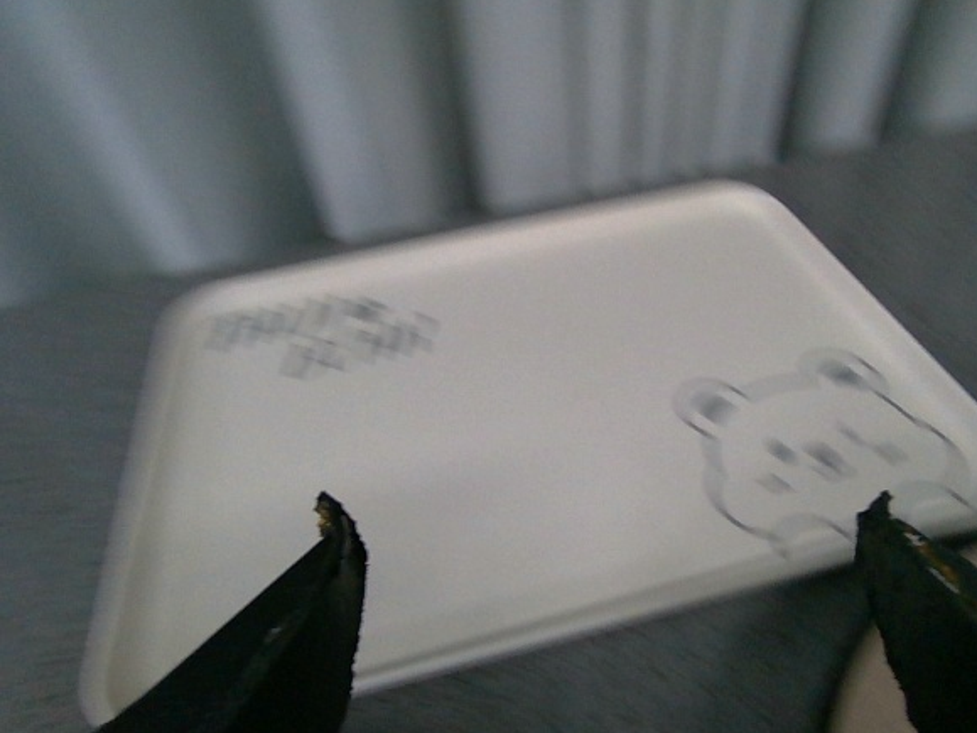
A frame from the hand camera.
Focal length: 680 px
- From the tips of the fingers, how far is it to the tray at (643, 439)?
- approximately 0.22 m
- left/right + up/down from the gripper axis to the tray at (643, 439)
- 0.04 m to the right, 0.11 m down
